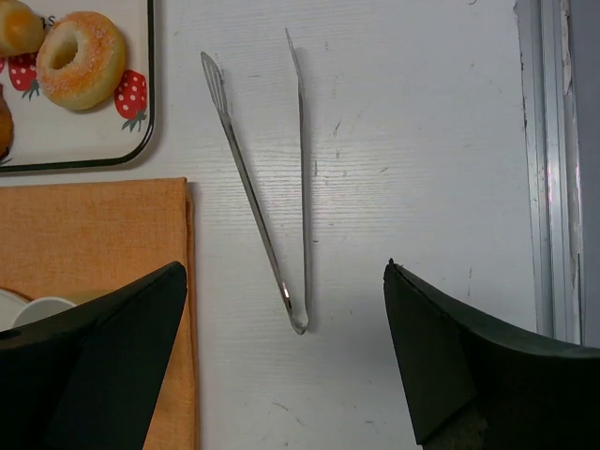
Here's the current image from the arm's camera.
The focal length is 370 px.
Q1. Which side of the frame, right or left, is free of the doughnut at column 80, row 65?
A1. right

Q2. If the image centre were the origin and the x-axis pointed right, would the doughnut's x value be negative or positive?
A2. negative

